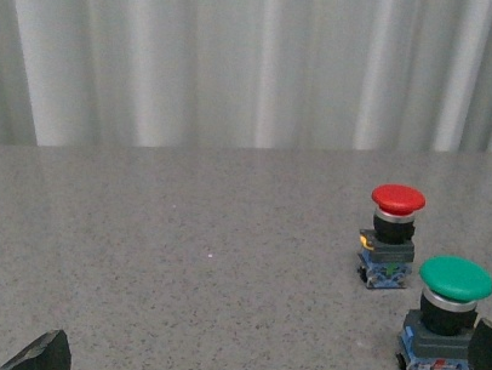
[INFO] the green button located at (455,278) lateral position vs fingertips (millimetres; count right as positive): 122
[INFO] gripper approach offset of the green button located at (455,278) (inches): 5.5
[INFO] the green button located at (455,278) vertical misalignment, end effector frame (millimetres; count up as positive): -80
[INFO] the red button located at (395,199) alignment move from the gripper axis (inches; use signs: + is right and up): 4.8, -3.2
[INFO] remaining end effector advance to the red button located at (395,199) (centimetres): 24.2
